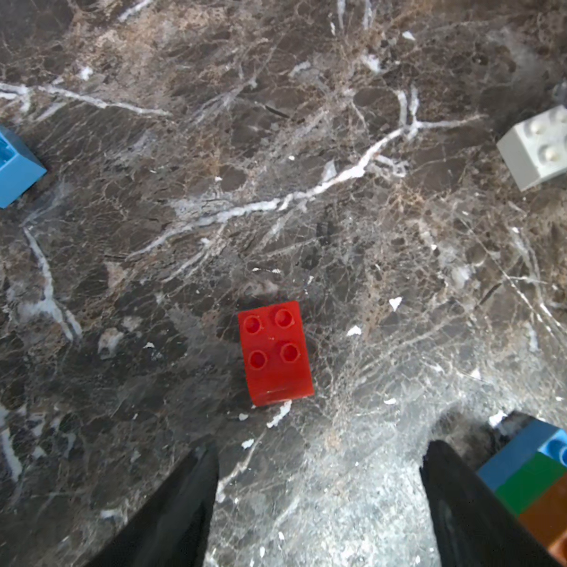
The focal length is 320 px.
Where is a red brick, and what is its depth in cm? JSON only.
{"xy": [275, 351], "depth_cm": 15.9}
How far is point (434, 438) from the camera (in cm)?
17.1
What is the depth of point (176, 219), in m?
0.190
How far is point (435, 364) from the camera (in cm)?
17.7
